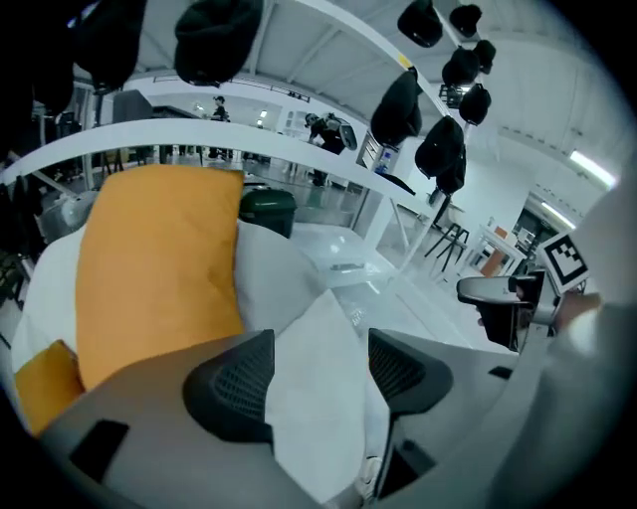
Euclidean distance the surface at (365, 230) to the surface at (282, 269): 104.5 cm
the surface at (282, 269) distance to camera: 32.3 cm
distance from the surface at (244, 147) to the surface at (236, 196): 11.8 cm
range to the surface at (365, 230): 122.8 cm
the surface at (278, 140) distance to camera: 26.0 cm
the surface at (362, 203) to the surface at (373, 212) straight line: 12.9 cm
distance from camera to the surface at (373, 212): 115.0 cm
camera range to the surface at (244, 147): 24.2 cm
